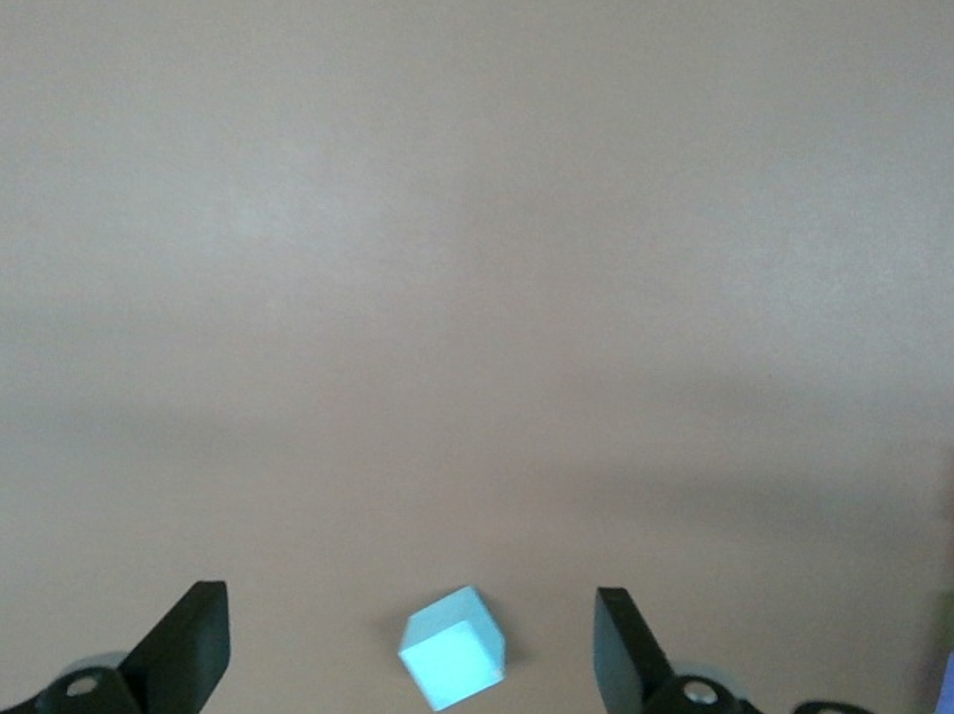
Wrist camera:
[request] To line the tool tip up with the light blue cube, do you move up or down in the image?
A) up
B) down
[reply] B) down
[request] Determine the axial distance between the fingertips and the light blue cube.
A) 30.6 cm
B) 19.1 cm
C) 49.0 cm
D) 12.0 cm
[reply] A) 30.6 cm
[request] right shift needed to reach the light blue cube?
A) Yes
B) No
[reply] A) Yes
